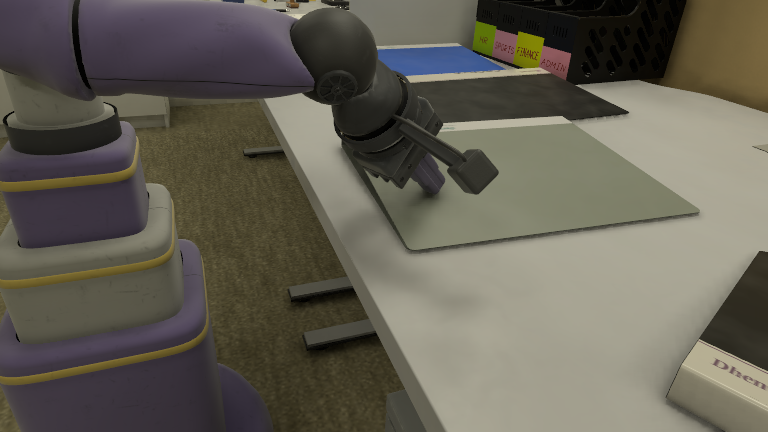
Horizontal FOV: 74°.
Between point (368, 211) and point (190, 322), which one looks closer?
point (368, 211)

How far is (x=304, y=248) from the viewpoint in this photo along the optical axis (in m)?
1.805

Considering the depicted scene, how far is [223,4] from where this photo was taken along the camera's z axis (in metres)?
0.313

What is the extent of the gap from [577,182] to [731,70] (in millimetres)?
616

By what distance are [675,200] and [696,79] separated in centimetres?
61.4

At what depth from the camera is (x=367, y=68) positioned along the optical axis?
33.4 centimetres

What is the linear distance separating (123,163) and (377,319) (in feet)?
1.364

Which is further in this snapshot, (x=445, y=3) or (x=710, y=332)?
(x=445, y=3)

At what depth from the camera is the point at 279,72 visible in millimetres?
317

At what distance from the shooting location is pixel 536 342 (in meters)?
0.332

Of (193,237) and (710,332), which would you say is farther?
(193,237)

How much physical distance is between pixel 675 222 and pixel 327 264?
1.332m

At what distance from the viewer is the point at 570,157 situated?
23.14 inches

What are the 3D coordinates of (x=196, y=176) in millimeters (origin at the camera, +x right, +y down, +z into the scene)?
(-852, -180, 2299)

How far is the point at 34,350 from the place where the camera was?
62.5cm

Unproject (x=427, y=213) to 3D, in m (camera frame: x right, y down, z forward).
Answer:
(0.040, -0.002, 0.467)

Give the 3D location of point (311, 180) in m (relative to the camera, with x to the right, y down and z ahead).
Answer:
(-0.077, -0.038, 0.538)

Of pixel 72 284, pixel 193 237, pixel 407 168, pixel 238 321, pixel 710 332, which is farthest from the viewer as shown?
pixel 193 237

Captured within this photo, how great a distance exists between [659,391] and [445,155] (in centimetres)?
19.9

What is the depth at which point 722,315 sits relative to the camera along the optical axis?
337 millimetres

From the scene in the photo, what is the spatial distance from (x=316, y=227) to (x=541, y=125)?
4.485ft

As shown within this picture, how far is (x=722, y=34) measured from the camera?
0.926 metres

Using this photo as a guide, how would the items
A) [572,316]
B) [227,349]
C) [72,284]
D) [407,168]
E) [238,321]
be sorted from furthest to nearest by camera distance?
[238,321]
[227,349]
[72,284]
[407,168]
[572,316]
